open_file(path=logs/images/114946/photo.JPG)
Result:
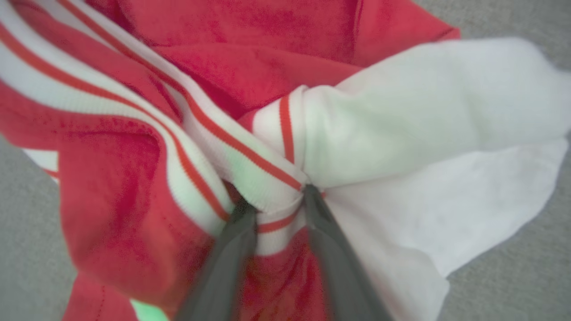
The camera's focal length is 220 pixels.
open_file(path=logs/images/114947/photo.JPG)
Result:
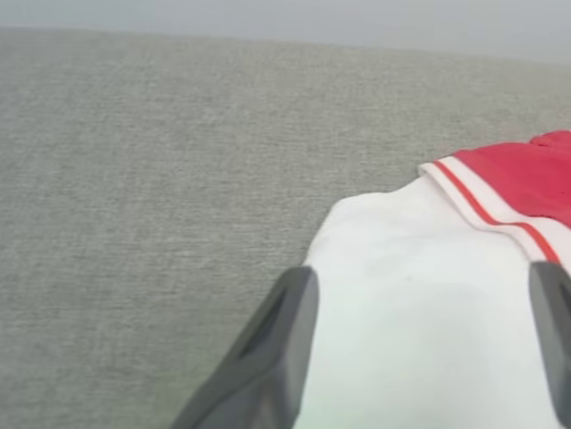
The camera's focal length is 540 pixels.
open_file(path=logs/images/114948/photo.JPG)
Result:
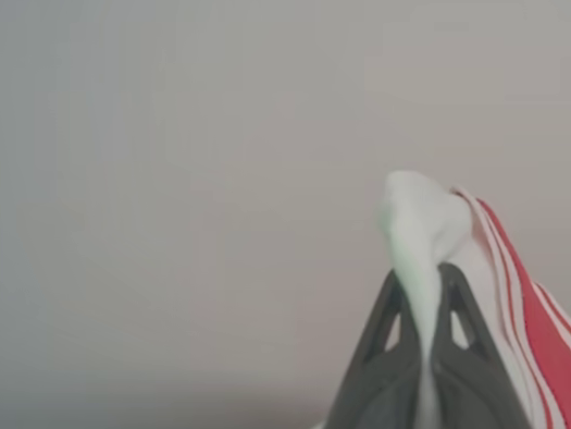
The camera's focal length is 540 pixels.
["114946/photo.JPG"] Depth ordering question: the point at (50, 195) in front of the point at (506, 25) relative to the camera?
No
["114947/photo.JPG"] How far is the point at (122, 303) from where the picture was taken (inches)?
8.7
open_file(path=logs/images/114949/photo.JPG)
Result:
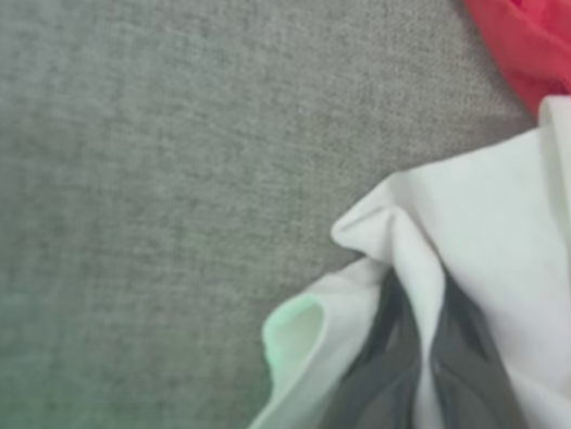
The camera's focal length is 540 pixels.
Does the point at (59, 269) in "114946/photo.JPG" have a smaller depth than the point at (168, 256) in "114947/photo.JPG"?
Yes
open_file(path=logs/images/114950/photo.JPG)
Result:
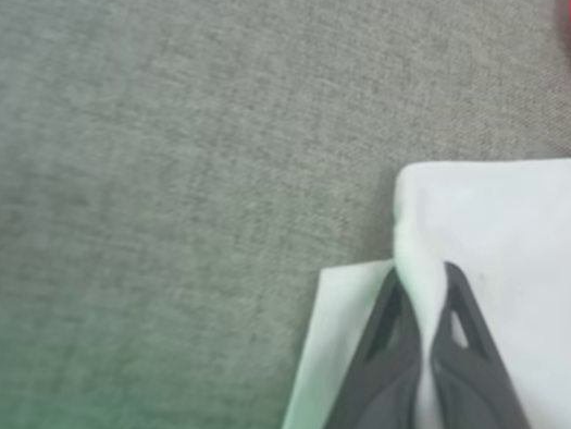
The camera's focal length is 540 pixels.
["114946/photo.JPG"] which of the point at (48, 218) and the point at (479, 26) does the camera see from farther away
point at (48, 218)
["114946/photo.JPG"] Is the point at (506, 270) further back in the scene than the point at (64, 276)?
No
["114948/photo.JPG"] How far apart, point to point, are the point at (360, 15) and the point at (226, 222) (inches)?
5.7
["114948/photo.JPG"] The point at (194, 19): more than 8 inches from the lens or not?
Yes
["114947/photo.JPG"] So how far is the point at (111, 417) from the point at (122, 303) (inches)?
1.7
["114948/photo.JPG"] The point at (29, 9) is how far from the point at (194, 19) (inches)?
2.8
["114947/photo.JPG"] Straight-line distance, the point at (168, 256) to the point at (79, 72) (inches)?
5.7
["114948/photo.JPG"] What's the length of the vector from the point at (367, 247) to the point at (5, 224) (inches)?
8.1
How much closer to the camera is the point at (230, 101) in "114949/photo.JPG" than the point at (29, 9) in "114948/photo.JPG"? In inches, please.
7.7
